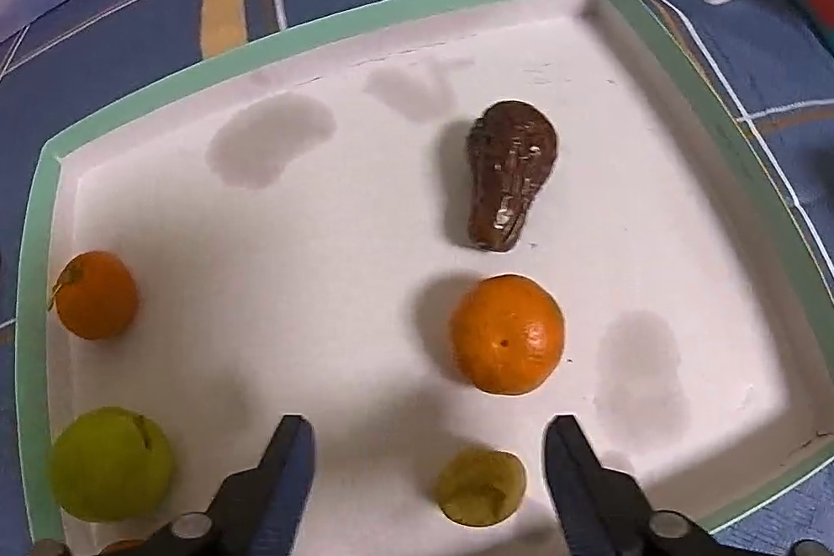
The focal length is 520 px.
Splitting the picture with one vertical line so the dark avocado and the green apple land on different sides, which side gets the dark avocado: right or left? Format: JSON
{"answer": "right"}
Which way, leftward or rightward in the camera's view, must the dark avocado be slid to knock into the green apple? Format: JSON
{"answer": "leftward"}
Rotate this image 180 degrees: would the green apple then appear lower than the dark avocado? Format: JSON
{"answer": "no"}
